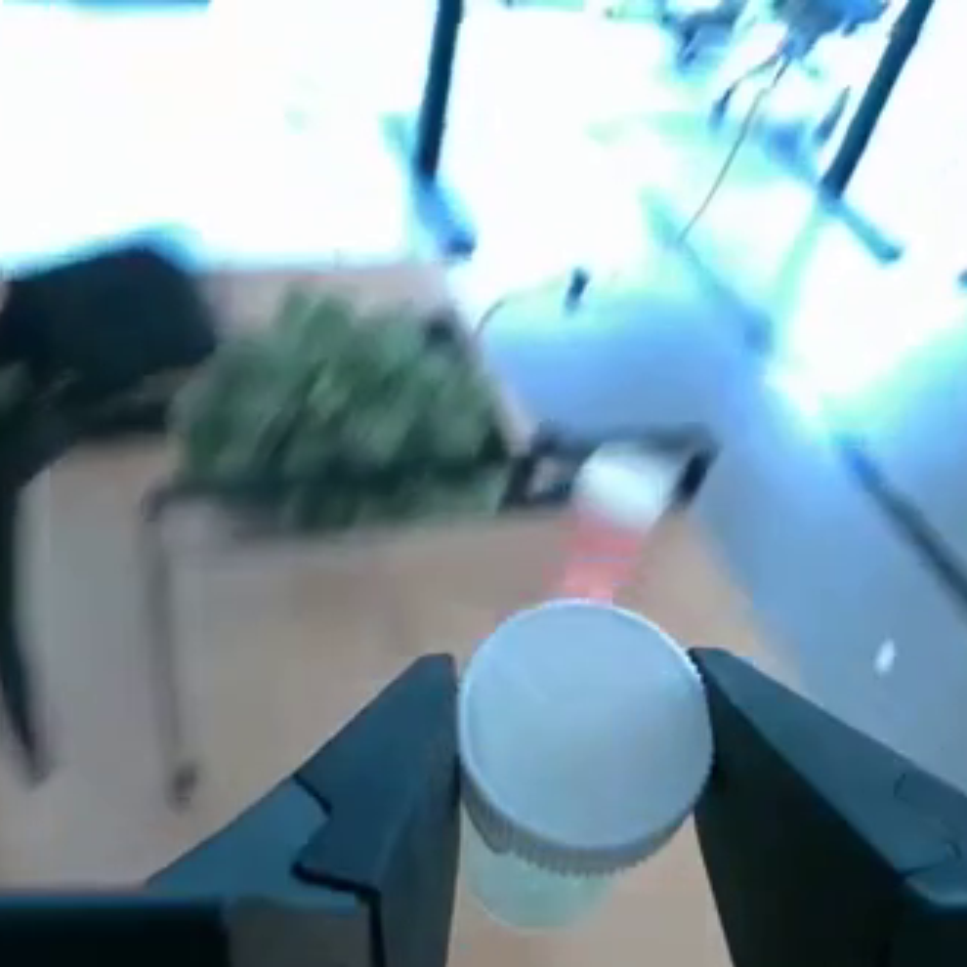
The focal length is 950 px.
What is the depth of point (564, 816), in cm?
8.7
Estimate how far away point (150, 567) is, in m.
0.49
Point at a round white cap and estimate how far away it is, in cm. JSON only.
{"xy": [587, 754], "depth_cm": 9.1}
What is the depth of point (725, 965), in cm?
25.2
